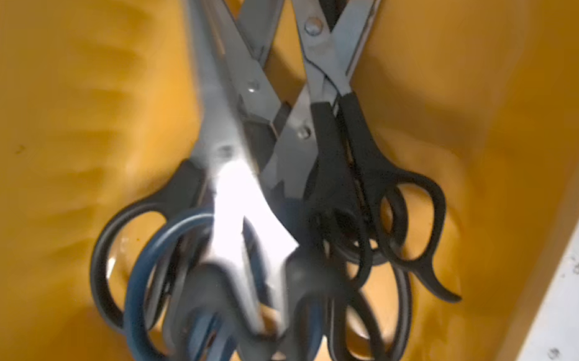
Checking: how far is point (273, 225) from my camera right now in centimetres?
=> 14.6 cm, roughly.
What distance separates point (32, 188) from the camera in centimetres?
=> Its depth is about 15.6 cm.
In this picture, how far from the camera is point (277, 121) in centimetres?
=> 16.2 cm.
